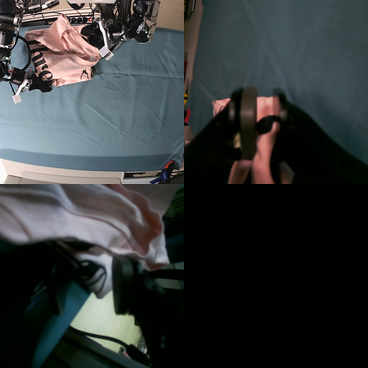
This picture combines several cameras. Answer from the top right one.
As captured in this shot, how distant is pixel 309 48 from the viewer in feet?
0.56

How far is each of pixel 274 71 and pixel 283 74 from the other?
0.063 feet

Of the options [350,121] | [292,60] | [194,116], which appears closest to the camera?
[350,121]

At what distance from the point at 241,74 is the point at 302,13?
0.456 feet

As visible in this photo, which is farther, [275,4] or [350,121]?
[275,4]

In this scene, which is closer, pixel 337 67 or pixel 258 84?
pixel 337 67

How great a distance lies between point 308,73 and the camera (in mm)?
167

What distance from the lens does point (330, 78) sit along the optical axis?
0.15 meters

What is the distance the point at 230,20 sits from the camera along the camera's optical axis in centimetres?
34.6

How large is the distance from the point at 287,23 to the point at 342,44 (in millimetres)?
79

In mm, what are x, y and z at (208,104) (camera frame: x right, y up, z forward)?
(-160, -30, 404)

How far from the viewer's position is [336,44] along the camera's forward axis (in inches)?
5.79

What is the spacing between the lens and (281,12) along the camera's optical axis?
213 mm

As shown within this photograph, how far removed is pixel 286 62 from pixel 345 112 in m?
0.09

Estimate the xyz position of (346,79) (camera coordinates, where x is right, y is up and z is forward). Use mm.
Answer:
(53, 9, 137)

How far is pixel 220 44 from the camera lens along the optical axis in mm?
379

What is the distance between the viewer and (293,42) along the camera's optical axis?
7.42 inches

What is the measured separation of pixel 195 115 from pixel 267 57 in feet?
1.21

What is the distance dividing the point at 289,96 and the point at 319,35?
0.07m

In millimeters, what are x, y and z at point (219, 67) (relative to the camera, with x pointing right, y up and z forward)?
(-120, 51, 367)

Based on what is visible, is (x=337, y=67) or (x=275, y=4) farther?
(x=275, y=4)

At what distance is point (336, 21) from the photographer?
0.494ft

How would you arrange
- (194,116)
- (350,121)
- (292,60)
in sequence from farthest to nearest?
(194,116) → (292,60) → (350,121)
